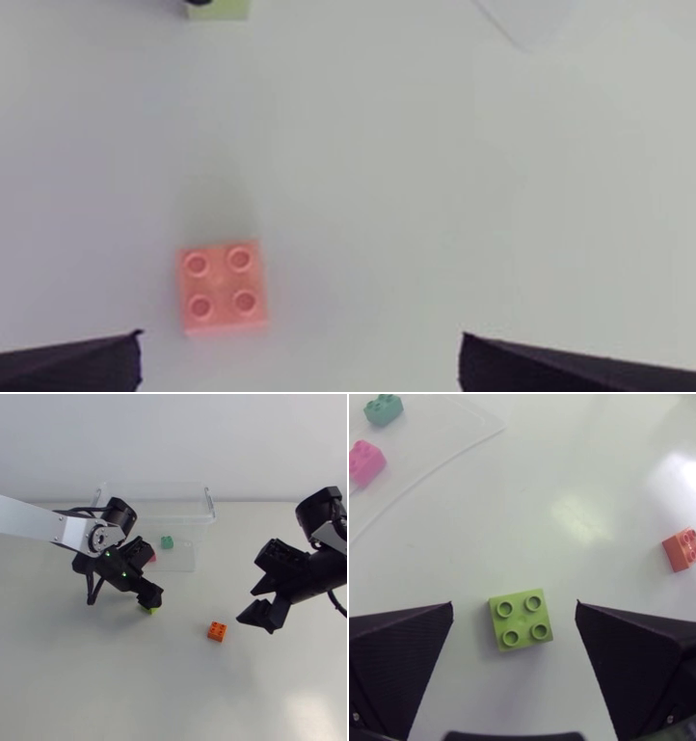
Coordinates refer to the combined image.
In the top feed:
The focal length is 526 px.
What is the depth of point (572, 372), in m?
0.066
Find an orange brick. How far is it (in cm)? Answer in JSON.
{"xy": [222, 286], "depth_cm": 18.8}
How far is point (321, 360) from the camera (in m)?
0.197
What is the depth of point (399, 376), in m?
0.195
